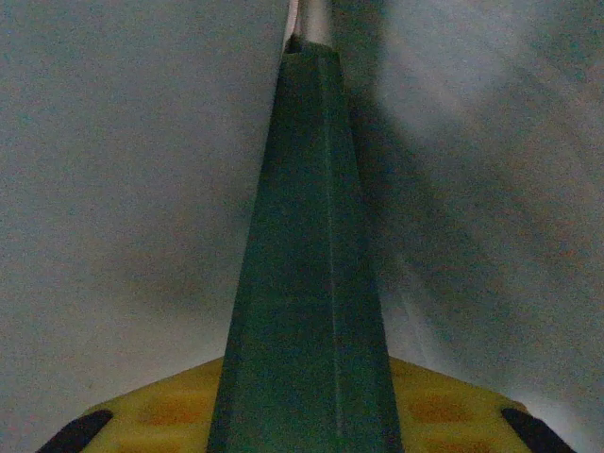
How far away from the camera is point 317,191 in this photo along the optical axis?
8.3cm

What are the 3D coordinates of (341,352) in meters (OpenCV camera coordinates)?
(0.006, 0.020, 0.060)

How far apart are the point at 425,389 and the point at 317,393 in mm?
27

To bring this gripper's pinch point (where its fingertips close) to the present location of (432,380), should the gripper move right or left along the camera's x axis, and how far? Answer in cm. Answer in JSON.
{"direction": "right", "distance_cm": 2.6}

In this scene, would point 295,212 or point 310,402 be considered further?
point 295,212

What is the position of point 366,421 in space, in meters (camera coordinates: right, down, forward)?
(0.009, 0.028, 0.054)

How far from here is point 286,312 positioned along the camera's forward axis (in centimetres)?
6.5

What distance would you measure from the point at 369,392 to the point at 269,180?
0.168 feet

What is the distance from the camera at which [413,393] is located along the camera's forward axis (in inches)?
2.76

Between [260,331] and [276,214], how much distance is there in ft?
0.087

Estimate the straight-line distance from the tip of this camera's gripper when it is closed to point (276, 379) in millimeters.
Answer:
37

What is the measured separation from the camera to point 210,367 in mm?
80

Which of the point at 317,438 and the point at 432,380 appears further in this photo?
the point at 432,380

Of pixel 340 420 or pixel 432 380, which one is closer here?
pixel 340 420

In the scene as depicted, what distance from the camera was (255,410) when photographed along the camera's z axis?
0.055 m

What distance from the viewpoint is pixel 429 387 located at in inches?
2.83

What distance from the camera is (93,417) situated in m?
0.061

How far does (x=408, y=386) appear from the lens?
72mm

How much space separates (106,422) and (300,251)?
0.044 meters

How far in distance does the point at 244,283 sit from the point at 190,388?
0.92 inches

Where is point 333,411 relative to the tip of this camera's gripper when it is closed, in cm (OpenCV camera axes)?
(0.4, -0.9, -3.9)

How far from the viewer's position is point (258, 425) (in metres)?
0.054

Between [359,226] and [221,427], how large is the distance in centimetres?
4.5

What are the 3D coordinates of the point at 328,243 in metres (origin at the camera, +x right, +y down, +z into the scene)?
(0.005, 0.003, 0.074)
